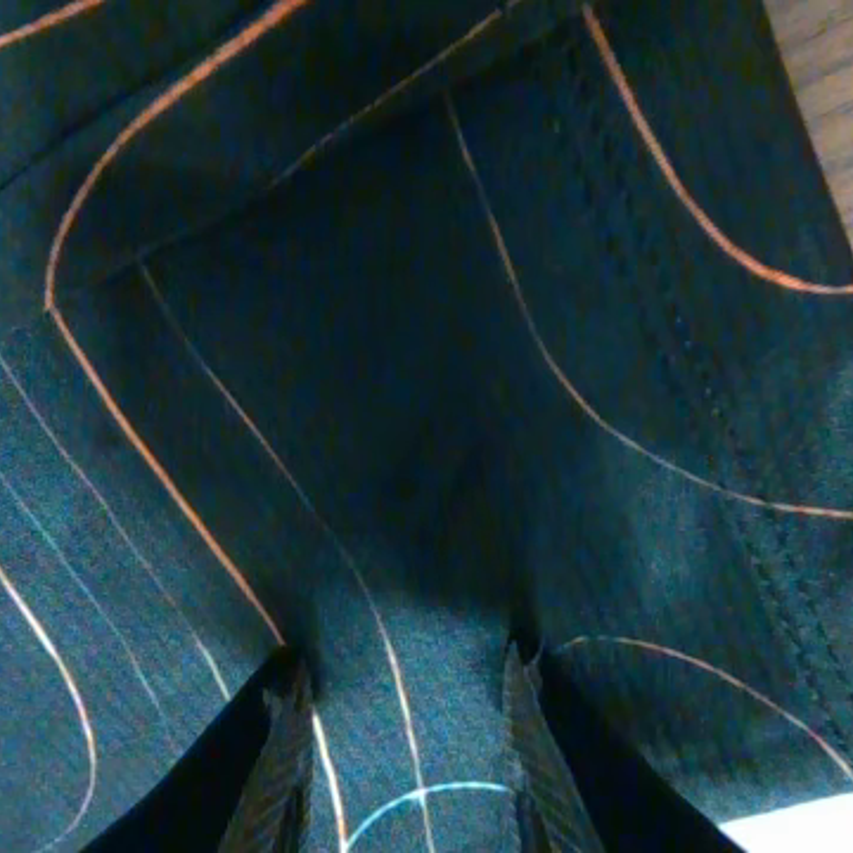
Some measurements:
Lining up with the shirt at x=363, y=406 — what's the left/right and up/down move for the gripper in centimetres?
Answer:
0.4 to the left / 3.8 up
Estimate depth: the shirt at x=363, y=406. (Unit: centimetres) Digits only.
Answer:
8.4
